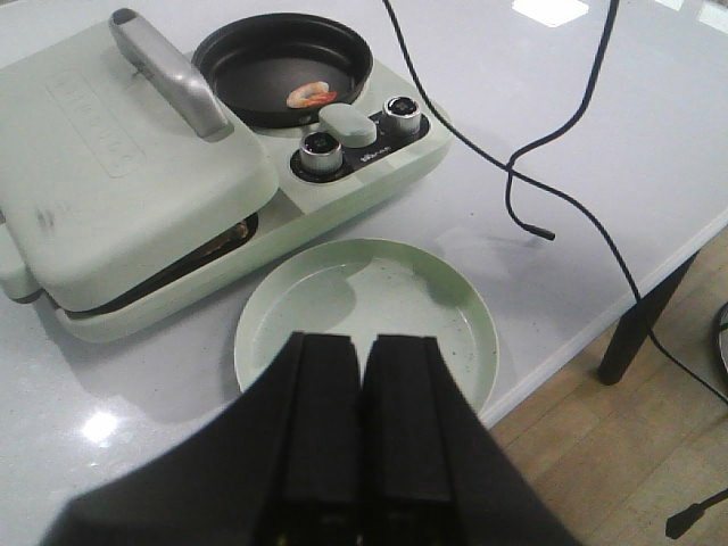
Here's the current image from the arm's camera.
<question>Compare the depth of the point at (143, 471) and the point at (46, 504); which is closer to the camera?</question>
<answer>The point at (143, 471).</answer>
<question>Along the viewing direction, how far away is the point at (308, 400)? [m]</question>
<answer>Approx. 0.090 m.</answer>
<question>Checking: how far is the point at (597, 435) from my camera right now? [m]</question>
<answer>Approx. 1.169 m.</answer>
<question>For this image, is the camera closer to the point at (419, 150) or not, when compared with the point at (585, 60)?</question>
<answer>Yes.</answer>
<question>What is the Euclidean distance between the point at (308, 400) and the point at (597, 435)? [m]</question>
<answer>Approx. 1.241 m.</answer>
